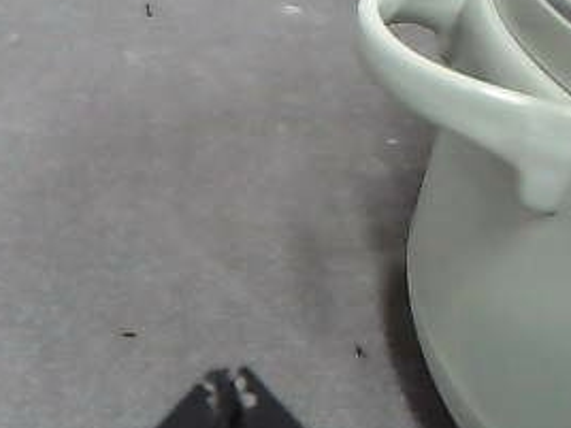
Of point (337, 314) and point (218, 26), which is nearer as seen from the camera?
point (337, 314)

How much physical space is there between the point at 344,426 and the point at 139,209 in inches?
4.76

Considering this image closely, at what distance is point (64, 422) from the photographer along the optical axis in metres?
0.272

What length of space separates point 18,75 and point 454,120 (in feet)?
0.919

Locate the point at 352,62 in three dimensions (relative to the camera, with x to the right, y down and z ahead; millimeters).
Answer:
(33, -74, 476)

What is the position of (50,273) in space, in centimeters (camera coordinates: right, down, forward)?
(-7.9, 2.0, 32.3)

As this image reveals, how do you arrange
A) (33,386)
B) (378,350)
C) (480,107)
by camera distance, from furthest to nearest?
(378,350)
(33,386)
(480,107)

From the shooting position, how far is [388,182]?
392 mm

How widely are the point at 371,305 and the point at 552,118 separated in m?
0.146

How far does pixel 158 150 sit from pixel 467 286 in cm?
18.5

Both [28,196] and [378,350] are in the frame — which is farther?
[28,196]

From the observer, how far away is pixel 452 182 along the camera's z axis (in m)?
0.248

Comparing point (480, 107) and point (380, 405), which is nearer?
point (480, 107)

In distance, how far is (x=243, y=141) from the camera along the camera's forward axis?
40.6cm

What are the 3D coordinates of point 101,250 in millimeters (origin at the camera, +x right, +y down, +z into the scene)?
(-65, 13, 337)

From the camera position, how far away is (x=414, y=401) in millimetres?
297

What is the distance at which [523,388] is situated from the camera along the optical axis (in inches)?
9.03

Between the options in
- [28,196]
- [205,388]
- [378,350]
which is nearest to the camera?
[205,388]

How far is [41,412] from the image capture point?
274 millimetres

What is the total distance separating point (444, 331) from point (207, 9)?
0.301 metres

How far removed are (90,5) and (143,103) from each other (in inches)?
4.18

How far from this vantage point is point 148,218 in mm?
355

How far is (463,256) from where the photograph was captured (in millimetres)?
243
